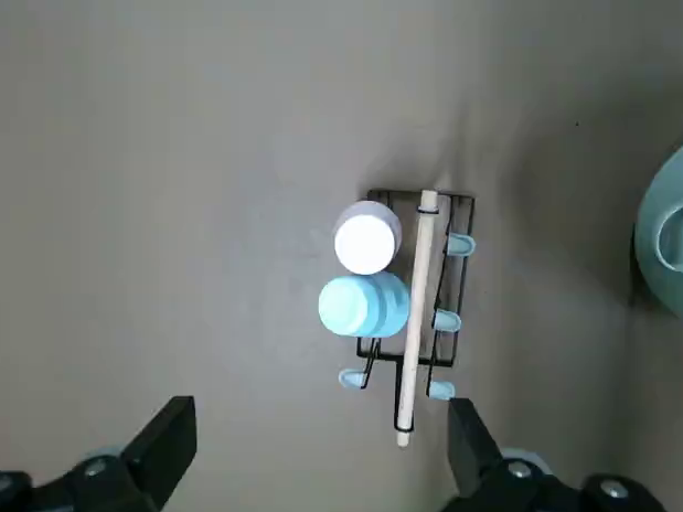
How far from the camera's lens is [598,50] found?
48.5 cm

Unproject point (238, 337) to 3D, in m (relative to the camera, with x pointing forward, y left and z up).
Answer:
(0.614, 0.147, -0.117)

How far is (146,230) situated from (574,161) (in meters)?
0.567

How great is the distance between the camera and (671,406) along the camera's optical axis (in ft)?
1.780

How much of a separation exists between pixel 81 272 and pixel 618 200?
2.400ft

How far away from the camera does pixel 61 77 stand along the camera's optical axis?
0.575m

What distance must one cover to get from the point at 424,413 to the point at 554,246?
0.931ft

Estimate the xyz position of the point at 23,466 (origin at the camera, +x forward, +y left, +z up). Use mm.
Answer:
(704, 526, -349)

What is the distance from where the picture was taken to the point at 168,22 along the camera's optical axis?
544 millimetres

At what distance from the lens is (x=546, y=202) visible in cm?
52.3

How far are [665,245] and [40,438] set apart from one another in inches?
35.88

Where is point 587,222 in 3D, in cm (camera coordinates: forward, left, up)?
(52.1, -30.3, 4.1)

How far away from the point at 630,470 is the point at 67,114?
0.899 m

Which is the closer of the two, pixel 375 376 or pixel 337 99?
pixel 337 99

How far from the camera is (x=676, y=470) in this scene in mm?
554

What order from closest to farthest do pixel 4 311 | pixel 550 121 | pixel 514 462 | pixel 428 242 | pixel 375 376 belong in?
pixel 514 462 < pixel 428 242 < pixel 550 121 < pixel 375 376 < pixel 4 311

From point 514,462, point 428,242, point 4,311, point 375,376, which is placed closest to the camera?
point 514,462

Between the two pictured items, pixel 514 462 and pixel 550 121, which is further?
pixel 550 121

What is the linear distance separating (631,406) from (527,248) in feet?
0.833

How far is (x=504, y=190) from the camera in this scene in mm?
528

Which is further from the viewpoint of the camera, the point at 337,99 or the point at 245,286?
the point at 245,286

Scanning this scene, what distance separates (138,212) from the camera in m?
0.598

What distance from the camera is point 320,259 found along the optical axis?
57.7 centimetres
